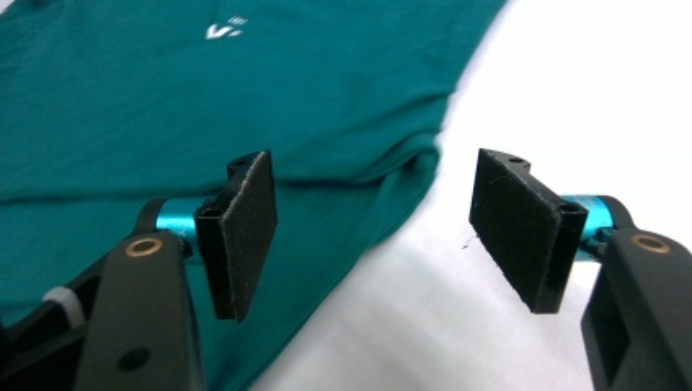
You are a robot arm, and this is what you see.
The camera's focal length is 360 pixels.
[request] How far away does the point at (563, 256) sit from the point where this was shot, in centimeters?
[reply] about 7.3 cm
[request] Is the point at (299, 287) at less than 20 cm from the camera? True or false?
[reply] true
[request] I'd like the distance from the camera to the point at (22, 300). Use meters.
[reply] about 0.140 m
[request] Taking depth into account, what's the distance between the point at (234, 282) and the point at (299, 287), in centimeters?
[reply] about 5.9 cm
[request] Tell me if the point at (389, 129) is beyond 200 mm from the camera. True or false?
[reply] false
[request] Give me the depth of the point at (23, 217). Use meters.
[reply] about 0.163 m
